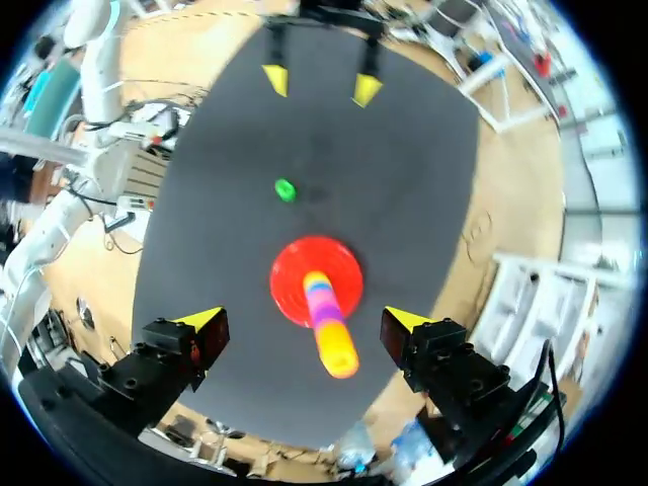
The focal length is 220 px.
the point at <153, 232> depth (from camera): 38.9 centimetres.
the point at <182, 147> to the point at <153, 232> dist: 20.2 centimetres.
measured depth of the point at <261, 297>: 40.3 centimetres.
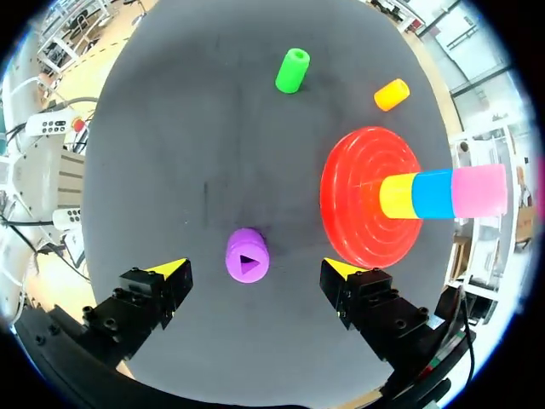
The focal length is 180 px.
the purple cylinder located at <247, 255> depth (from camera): 11.5 centimetres.
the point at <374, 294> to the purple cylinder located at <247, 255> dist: 8.1 centimetres.
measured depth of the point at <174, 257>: 16.4 centimetres.
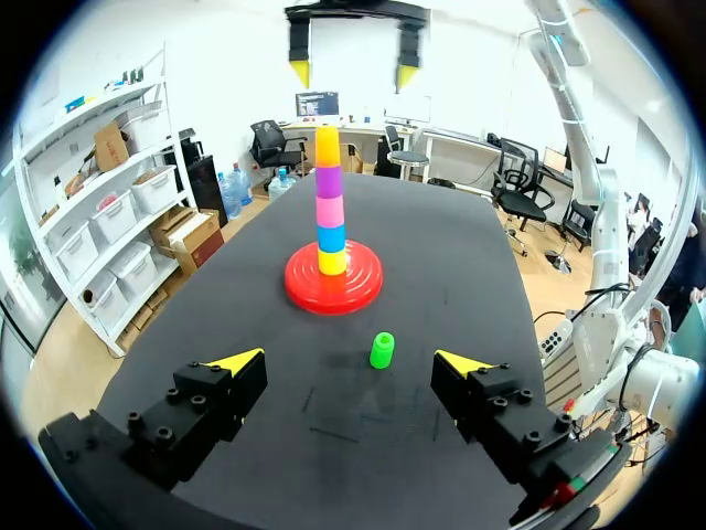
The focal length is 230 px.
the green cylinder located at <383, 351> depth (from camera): 26.7 centimetres.
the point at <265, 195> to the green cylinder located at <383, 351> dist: 283.5 centimetres.
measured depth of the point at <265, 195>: 259.7 centimetres.
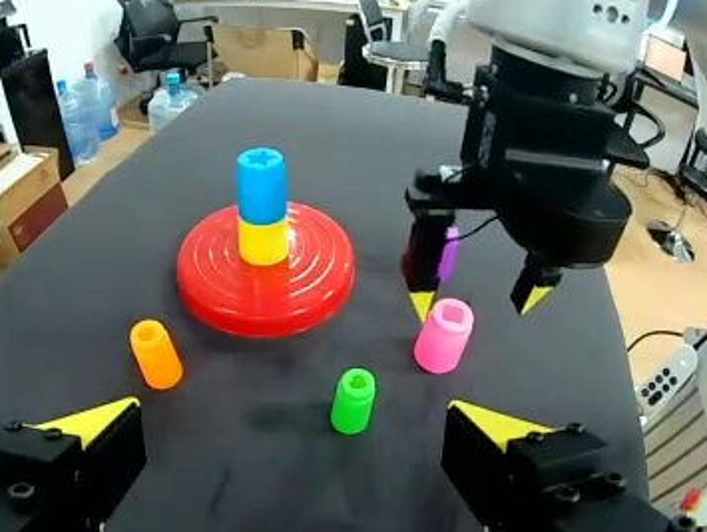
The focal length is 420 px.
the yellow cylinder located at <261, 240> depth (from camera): 37.0 centimetres.
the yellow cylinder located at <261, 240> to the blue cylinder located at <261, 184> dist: 5.9 centimetres.
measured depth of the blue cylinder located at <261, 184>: 33.1 centimetres.
